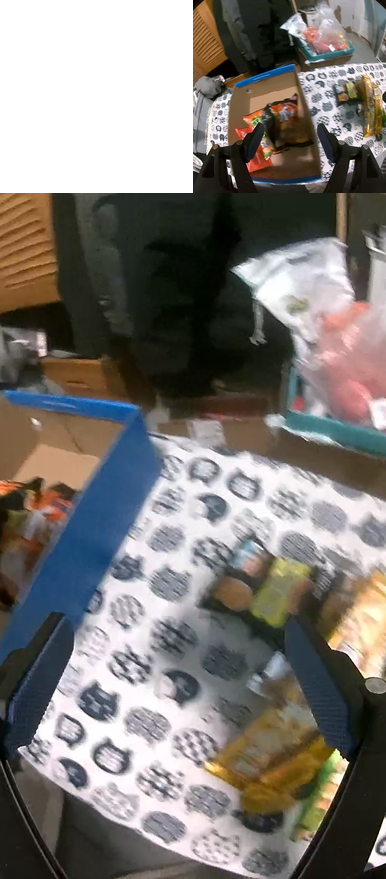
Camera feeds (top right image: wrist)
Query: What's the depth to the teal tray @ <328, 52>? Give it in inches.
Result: 17.2in
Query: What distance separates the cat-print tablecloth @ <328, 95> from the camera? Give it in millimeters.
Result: 299mm
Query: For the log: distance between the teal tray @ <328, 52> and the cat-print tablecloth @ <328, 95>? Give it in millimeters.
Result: 292mm
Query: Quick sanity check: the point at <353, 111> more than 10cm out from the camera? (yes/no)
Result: Yes
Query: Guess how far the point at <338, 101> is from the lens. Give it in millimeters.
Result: 273mm
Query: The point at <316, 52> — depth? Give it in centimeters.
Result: 48.9cm
